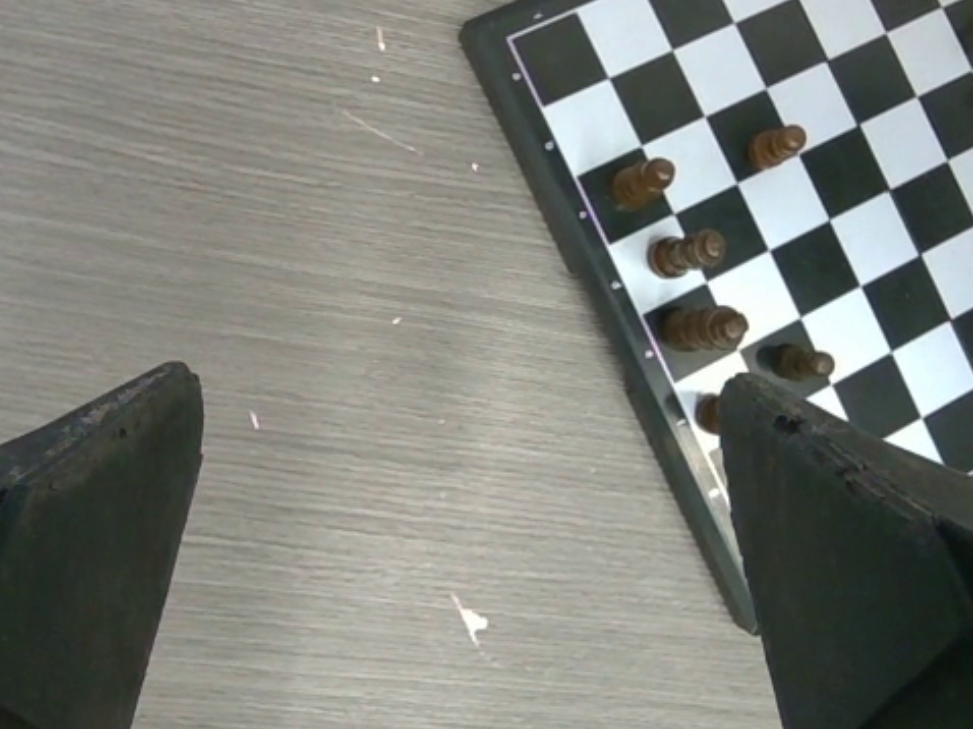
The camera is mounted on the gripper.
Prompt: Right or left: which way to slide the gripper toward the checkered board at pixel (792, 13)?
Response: Right.

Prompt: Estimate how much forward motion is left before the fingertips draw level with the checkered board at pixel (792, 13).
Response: About 254 mm.

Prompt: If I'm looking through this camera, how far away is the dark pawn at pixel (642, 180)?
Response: About 335 mm.

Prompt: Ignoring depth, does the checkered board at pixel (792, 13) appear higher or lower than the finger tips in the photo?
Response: Higher.

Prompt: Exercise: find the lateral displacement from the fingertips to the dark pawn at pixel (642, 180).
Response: Right: 67 mm.

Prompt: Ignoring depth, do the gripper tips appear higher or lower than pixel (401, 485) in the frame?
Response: Higher.

